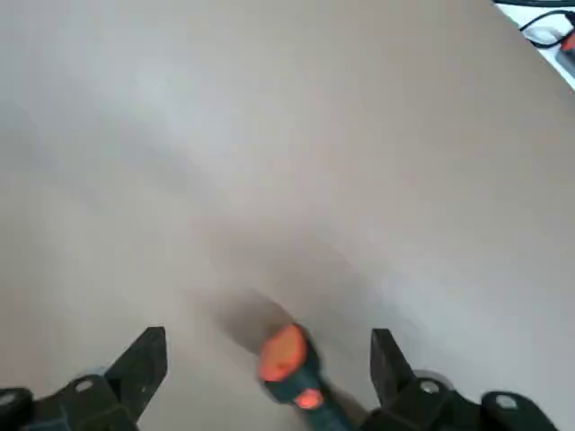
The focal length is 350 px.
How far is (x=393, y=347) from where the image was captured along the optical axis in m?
0.121

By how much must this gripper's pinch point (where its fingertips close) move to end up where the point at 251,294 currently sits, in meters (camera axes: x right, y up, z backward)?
(-0.026, -0.018, -0.164)

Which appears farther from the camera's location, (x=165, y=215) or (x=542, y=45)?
(x=542, y=45)

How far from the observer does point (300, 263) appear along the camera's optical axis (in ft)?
1.055

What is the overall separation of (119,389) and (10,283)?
0.889 feet

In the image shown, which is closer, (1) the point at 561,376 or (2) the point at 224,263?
(2) the point at 224,263

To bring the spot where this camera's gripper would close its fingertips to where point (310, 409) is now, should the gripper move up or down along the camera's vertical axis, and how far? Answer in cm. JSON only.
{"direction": "down", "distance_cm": 9.5}

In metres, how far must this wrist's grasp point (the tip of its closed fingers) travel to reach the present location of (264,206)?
0.171

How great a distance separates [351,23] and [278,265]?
0.227 meters

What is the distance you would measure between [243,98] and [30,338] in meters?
0.284

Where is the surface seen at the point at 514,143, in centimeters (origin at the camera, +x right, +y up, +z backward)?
(21.7, 7.5, -33.3)

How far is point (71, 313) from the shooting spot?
0.306 metres

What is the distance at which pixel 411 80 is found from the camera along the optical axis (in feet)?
1.046

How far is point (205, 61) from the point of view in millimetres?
300

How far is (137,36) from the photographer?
29.3 cm

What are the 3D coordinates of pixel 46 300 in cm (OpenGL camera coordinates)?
(-21.3, -7.0, -30.3)

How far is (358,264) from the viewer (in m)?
0.327

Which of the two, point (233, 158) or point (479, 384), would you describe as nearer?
point (233, 158)

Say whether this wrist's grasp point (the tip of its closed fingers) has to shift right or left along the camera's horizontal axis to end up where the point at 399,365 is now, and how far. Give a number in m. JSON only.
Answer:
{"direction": "right", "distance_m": 0.043}

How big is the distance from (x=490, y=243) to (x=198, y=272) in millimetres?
281

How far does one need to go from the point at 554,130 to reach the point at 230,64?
1.034ft

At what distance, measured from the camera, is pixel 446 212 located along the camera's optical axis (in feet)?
1.088

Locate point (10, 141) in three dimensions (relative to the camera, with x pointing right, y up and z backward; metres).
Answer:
(-0.234, 0.066, -0.290)

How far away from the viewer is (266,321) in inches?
12.72

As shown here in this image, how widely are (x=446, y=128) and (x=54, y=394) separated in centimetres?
34.1
